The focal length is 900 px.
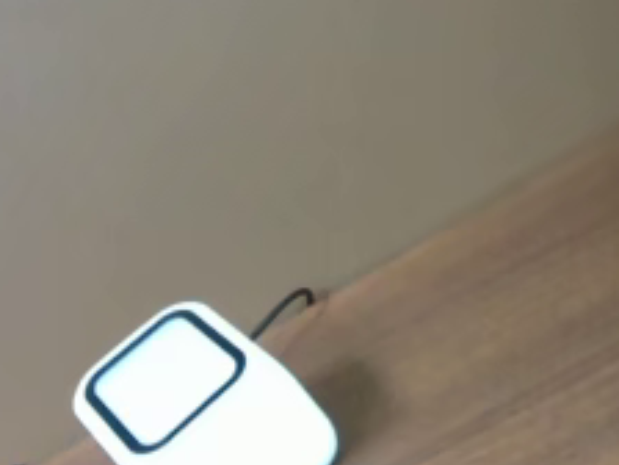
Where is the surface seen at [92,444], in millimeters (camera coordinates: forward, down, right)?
(693, 152, -152)

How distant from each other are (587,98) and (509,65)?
6.1 cm

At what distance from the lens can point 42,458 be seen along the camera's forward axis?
730 mm

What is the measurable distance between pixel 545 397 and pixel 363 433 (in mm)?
112

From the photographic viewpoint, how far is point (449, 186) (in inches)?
24.78

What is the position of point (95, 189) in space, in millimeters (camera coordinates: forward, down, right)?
(637, -30, -139)

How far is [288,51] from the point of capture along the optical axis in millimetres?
593

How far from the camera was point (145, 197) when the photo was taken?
63.9 centimetres

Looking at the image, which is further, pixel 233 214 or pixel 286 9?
pixel 233 214

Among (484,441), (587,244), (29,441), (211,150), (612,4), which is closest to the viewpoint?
(484,441)

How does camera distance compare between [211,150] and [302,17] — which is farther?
[211,150]

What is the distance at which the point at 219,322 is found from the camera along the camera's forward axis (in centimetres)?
51.2

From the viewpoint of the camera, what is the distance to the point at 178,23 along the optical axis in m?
0.587

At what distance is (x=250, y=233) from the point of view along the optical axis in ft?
2.127

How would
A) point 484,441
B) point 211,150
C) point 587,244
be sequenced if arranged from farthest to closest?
point 211,150
point 587,244
point 484,441

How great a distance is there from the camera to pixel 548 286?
1.607ft

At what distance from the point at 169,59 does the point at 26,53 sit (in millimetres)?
87

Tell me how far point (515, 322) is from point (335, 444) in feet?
0.376

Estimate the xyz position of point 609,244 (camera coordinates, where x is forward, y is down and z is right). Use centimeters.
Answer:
(48.6, 0.7, 16.9)

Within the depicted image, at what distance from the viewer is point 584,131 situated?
24.00 inches

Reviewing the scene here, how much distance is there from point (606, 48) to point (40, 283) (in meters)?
0.425

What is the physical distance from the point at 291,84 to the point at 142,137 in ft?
0.344

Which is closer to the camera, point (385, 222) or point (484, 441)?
point (484, 441)
